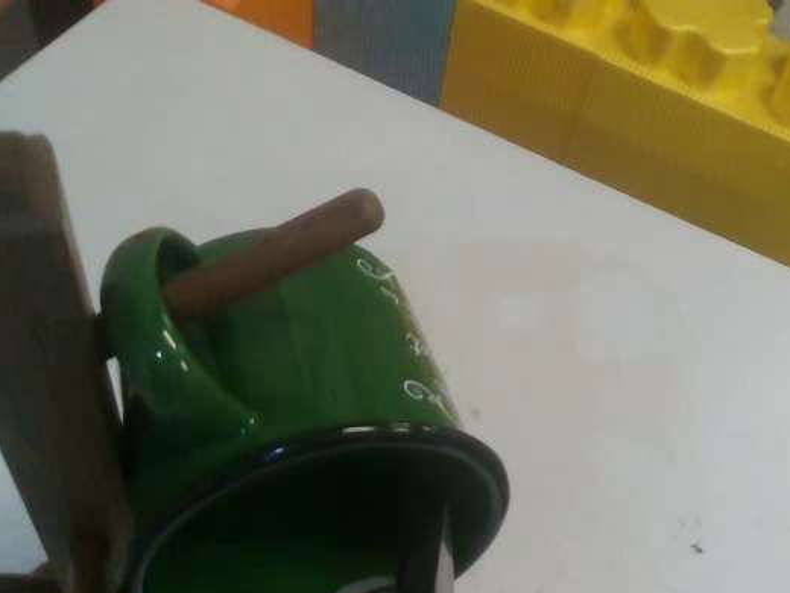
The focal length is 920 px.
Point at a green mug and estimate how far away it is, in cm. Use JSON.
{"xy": [286, 418], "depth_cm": 18.8}
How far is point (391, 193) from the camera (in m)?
0.594
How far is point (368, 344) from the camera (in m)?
0.212
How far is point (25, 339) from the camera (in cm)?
16.5
